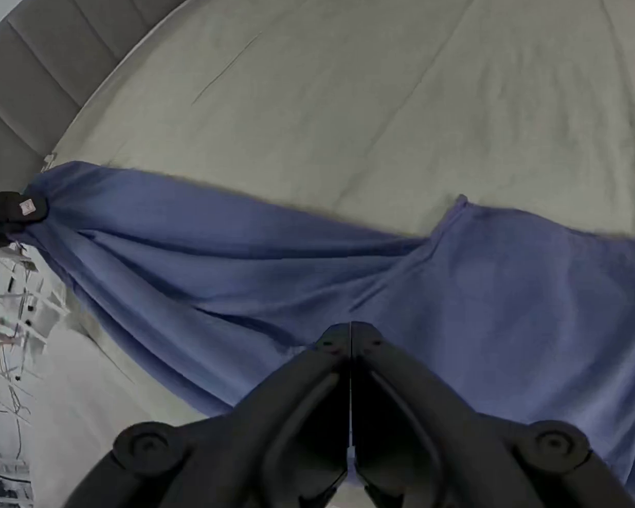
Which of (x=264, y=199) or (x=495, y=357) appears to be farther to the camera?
(x=264, y=199)

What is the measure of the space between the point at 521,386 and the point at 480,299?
60 millimetres

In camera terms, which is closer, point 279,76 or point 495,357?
point 495,357

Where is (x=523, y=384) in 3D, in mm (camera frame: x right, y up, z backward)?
(115, -82, -132)

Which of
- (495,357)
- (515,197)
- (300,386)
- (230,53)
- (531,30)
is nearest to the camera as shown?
(300,386)

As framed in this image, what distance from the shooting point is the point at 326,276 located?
0.193 m

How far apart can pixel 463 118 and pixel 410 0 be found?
254mm

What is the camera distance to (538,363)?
13.1 cm

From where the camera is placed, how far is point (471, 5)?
0.250m

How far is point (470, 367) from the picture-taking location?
0.147m

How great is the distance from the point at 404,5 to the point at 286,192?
0.320 m

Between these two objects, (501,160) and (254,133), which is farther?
(254,133)

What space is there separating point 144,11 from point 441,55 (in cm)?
86.1

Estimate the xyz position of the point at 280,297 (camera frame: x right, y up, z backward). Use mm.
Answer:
(-25, -30, -198)

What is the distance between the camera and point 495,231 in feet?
0.536

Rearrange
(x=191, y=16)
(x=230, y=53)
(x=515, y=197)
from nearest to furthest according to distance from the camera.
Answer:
(x=515, y=197)
(x=230, y=53)
(x=191, y=16)

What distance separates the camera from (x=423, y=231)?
0.598 feet

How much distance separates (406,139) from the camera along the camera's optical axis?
20.9 cm

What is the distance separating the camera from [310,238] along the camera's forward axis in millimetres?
204

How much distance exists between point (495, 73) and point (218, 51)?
0.396 m

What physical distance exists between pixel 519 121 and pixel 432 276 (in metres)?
0.153

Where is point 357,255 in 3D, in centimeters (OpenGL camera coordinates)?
(2.6, -0.1, -19.1)

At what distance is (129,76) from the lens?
46.9cm
